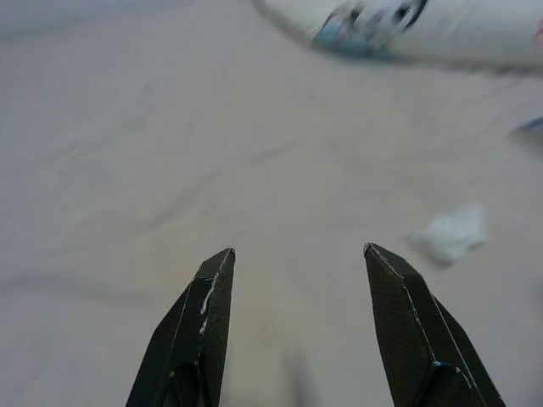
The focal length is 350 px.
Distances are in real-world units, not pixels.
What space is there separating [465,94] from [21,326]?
0.51 m

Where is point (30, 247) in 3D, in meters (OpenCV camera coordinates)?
(-0.228, 0.041, 0.324)

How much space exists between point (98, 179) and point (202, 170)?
0.383 feet

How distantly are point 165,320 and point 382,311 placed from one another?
0.189 ft

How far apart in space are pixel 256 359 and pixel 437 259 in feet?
0.51

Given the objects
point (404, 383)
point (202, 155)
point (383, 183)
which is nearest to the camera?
point (404, 383)

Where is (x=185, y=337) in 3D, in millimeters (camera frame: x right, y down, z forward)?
(-19, 28, 73)

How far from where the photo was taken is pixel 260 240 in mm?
302

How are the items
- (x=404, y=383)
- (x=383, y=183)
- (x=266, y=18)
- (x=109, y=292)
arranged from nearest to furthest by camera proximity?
(x=404, y=383) < (x=109, y=292) < (x=383, y=183) < (x=266, y=18)

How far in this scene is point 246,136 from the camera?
409mm

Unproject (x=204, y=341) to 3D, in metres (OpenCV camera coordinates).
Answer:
(-0.015, 0.029, 0.074)

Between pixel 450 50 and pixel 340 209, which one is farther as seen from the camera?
pixel 450 50

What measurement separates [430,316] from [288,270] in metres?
0.20

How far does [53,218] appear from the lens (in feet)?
1.14

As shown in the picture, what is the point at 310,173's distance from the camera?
1.164ft

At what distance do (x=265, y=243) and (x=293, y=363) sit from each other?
101 mm

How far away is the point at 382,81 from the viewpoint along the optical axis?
46.1 cm

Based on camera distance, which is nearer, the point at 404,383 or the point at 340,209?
the point at 404,383

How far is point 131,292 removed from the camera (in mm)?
280

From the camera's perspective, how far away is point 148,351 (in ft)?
0.23

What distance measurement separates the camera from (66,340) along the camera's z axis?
258mm

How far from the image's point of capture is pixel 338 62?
0.51m
